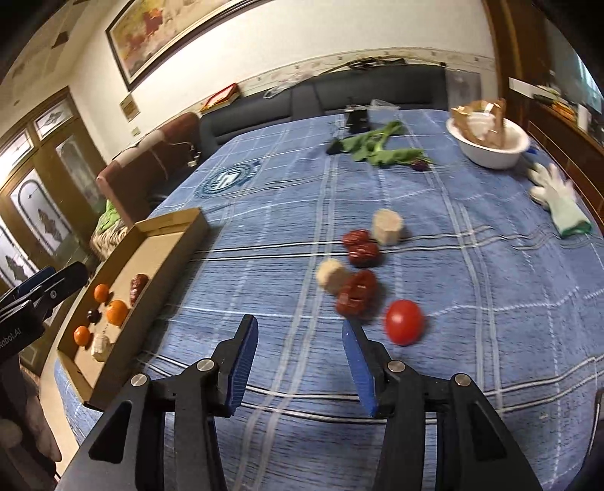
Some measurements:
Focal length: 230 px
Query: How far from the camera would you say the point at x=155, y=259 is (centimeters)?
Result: 31.8 centimeters.
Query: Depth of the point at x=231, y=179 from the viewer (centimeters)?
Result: 44.3 centimeters.
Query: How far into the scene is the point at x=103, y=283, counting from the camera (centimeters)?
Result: 30.4 centimeters.
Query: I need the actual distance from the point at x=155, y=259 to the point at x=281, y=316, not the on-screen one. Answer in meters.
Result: 0.251 meters.
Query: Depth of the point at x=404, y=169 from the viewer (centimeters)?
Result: 29.6 centimeters.
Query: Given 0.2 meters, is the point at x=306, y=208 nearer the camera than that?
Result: No.
